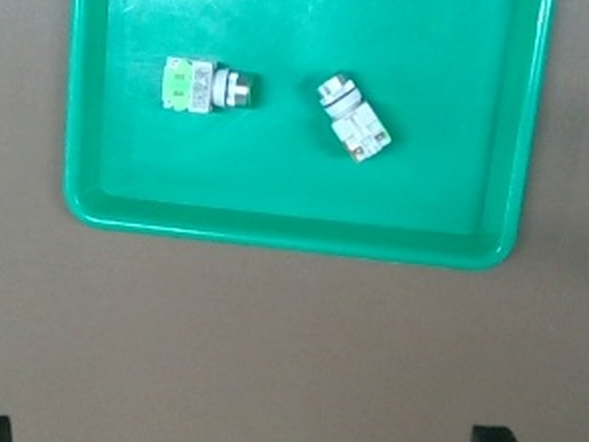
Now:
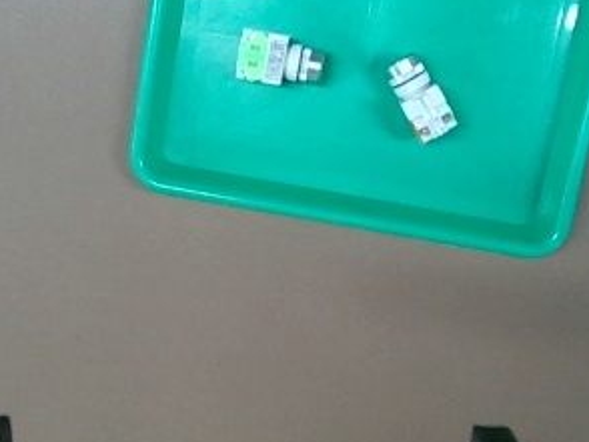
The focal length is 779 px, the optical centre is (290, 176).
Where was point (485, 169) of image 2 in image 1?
[427, 181]
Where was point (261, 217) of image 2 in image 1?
[204, 243]
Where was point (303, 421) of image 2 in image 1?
out of view
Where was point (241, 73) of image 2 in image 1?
[168, 102]
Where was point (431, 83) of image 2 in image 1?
[362, 100]
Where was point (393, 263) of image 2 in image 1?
[341, 281]
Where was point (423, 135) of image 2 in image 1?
[357, 154]
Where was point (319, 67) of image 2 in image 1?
[247, 91]
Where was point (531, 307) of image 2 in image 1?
[485, 316]
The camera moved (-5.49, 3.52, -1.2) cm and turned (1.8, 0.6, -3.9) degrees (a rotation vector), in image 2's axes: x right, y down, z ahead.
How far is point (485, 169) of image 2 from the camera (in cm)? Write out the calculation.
In image 1: (427, 181)
Lens distortion: small
Corrected for the turn = (427, 181) rotated by (-1.8, -0.6, 3.9) degrees = (417, 214)
Disparity in x = 417 - 485 = -68 px
Pixels from centre = 417 - 290 = 127 px
Depth = (focal length * move right - pixels from centre * move ahead) / disparity = (779 * (-5.49) - 127 * (-1.2)) / (-68) = (-4276.71 - (-152.4)) / (-68) = -4124.31 / (-68) = 60.7 cm
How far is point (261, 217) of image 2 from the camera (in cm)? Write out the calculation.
In image 1: (204, 243)
Lens distortion: small
Corrected for the turn = (204, 243) rotated by (-1.8, -0.6, 3.9) degrees = (190, 261)
Disparity in x = 190 - 261 = -71 px
Pixels from centre = 190 - 290 = -100 px
Depth = (focal length * move right - pixels from centre * move ahead) / disparity = (779 * (-5.49) - (-100) * (-1.2)) / (-71) = (-4276.71 - 120) / (-71) = -4396.71 / (-71) = 61.9 cm
